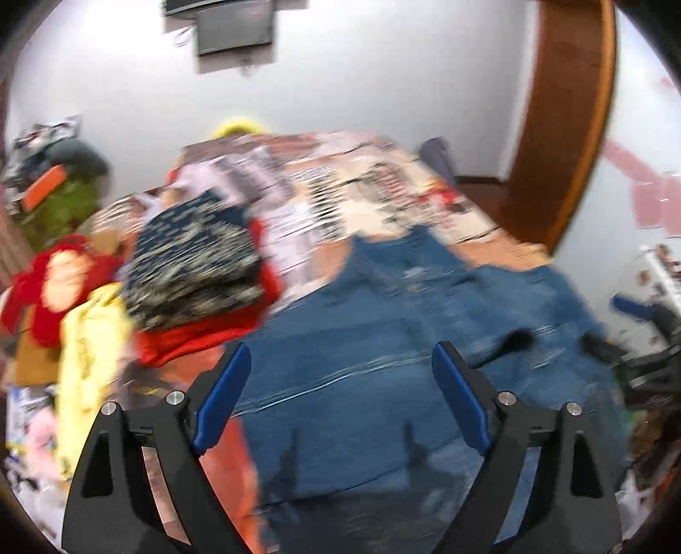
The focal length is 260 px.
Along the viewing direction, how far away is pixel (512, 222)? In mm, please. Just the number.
1570
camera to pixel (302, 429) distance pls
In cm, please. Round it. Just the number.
20
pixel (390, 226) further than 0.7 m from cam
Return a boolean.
False
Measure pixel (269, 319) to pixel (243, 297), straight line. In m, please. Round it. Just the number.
0.05
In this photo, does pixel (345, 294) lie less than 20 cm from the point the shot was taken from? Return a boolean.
False
